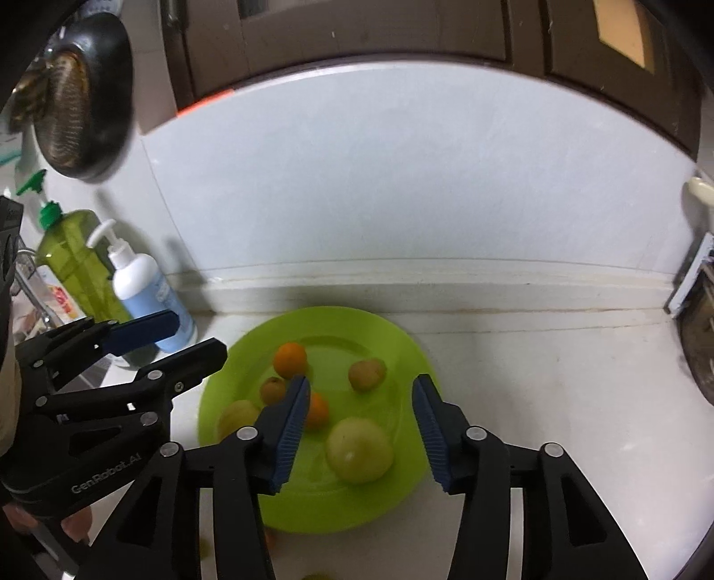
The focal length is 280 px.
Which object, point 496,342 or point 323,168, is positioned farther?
point 496,342

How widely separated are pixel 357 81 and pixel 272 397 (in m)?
0.263

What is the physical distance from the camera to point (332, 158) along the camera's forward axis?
0.202 metres

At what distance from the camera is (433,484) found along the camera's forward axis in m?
0.177

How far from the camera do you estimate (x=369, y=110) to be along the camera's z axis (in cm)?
17.1

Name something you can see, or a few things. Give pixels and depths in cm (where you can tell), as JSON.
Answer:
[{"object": "green bottle", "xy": [74, 263]}, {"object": "white-and-blue pump bottle", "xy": [147, 295], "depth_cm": 22.2}, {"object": "dark strainer", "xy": [83, 96]}, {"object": "lime-green plate", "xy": [250, 348], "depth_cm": 26.9}]

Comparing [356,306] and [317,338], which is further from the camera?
[356,306]

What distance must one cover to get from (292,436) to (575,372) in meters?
0.286

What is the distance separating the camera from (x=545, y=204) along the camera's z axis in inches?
8.03

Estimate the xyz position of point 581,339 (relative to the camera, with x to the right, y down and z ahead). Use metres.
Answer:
(0.260, 0.038, 0.245)

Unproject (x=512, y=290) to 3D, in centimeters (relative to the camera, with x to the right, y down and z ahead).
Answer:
(16.3, -1.8, 26.5)

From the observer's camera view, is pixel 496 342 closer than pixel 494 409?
No

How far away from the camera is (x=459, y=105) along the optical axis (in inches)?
6.23

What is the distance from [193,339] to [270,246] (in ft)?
0.508

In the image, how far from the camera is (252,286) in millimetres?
300

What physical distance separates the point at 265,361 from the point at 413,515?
0.199 m

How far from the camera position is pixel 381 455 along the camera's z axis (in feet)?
0.533

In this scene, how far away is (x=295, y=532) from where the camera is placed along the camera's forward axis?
14.3cm
